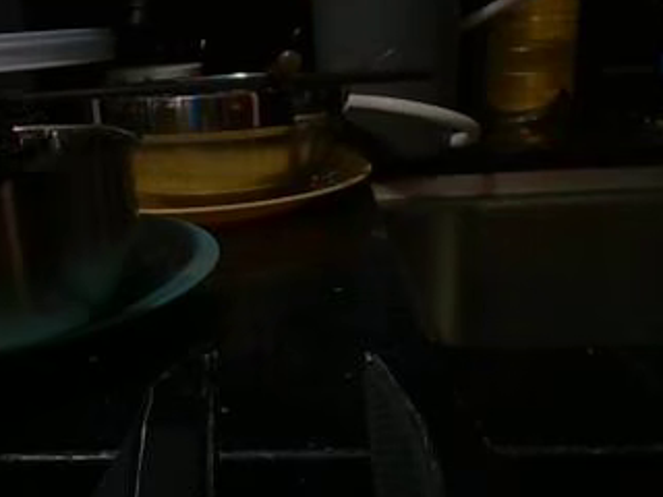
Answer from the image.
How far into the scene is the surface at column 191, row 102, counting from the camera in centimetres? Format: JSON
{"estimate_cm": 47.4}
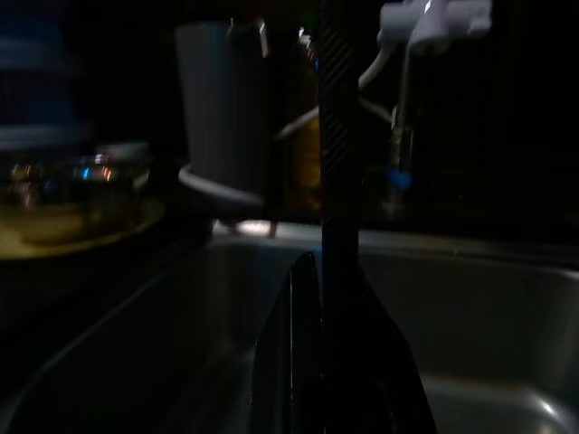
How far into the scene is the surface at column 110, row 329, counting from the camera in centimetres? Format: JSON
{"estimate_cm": 32.1}
